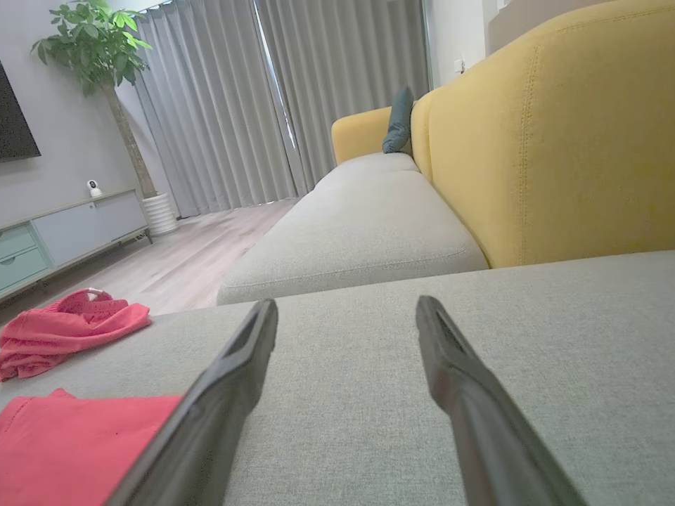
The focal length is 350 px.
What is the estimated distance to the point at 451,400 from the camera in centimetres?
7.6

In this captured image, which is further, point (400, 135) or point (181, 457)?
point (400, 135)

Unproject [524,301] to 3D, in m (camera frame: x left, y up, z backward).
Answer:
(-0.190, -0.050, -0.345)

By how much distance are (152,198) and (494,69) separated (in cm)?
334.6

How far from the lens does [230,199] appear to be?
4104 mm

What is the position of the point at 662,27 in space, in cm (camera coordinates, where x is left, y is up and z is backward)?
(-41.8, 29.3, -43.8)

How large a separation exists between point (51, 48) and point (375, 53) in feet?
8.929

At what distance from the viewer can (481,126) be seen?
654 millimetres

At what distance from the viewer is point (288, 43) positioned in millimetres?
3508

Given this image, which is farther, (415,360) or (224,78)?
(224,78)

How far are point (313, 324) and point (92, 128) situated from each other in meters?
3.696

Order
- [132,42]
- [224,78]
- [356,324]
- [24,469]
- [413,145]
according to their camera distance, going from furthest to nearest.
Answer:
[224,78]
[132,42]
[413,145]
[356,324]
[24,469]

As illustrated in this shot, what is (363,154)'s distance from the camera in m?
2.831

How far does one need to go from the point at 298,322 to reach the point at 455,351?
0.330 metres

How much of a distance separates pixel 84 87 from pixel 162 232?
1.396 meters

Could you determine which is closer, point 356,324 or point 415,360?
point 415,360

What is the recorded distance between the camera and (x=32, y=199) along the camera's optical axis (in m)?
2.505

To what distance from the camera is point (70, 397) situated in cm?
30.4

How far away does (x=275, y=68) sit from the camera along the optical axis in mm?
3592

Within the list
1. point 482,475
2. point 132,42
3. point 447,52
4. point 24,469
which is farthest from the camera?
point 132,42

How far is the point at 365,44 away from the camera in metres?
3.419

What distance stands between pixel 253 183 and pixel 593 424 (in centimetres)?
405.8

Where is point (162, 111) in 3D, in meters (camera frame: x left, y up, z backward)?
(1.903, 1.532, -3.883)
